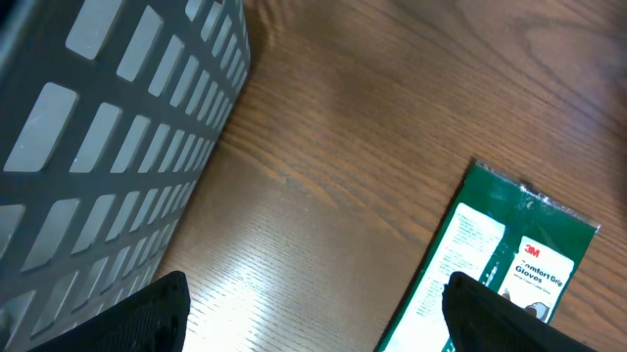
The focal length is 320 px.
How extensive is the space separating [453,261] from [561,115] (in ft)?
0.632

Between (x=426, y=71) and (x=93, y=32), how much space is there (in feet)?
1.001

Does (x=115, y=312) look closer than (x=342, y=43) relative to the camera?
Yes

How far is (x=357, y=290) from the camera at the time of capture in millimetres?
323

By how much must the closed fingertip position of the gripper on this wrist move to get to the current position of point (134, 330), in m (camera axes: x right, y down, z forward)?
(-0.039, 0.000, -0.026)

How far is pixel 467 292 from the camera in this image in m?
0.081

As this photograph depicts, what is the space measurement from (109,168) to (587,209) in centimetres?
41.9

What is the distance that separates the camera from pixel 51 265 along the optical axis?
0.387 ft

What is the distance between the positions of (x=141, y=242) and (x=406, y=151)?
0.248 metres

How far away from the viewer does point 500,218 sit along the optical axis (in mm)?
315

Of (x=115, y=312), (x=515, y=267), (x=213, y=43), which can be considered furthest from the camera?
(x=515, y=267)

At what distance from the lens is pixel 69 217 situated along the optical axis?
11.5 cm

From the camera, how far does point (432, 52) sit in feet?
1.079

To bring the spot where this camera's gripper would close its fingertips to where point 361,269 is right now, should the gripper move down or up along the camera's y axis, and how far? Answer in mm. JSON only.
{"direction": "down", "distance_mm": 61}

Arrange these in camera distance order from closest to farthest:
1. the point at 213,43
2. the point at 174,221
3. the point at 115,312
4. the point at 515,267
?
the point at 115,312
the point at 213,43
the point at 174,221
the point at 515,267

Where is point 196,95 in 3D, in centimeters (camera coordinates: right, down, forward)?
(-6.8, -4.6, 18.0)

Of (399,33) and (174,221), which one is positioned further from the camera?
(399,33)

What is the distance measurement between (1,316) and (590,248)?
1.472ft

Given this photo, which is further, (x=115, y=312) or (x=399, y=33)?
(x=399, y=33)

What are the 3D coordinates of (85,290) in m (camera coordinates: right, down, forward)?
(-0.114, 0.057, 0.156)

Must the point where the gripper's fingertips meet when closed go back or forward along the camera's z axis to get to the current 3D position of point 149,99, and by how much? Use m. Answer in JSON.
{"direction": "forward", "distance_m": 0.037}

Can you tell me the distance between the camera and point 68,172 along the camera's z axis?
104 mm

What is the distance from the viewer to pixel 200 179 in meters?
0.323

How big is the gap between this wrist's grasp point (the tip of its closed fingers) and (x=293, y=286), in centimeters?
24.1

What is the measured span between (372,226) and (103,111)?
0.263 m

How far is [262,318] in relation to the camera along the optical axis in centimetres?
32.1

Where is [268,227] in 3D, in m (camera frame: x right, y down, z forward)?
(-0.048, 0.052, 0.323)
